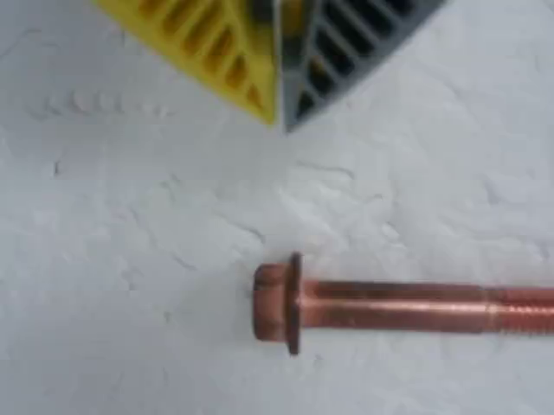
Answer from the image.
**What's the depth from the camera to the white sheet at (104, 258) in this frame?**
0.154 m

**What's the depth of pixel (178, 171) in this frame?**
0.157 m

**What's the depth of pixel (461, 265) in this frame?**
0.148 m

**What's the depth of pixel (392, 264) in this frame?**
0.149 m

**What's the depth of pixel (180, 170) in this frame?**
0.158 m

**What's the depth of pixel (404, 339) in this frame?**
0.148 m

